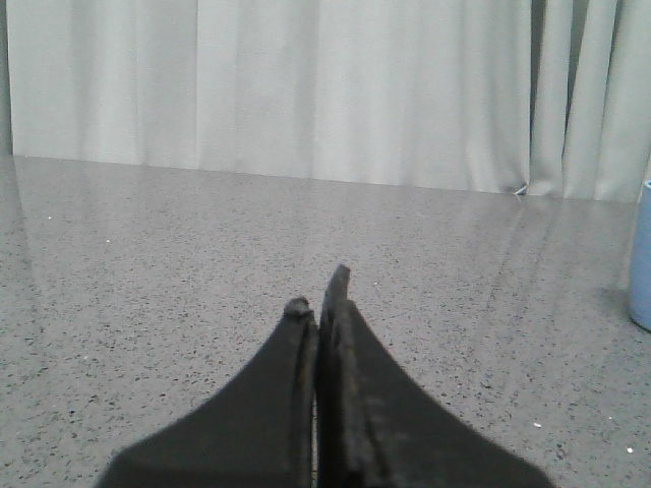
I'd like the distance from the camera to the spot at pixel [170, 66].

approximately 734 mm

Does the spot at pixel [117, 128] or the spot at pixel [597, 444] sit farther from the camera?

the spot at pixel [117, 128]

checking depth order, the spot at pixel [337, 246] or the spot at pixel [178, 162] nearer the camera?

the spot at pixel [337, 246]

How far away from the viewer does the spot at pixel [128, 398] sit?

approximately 260 mm

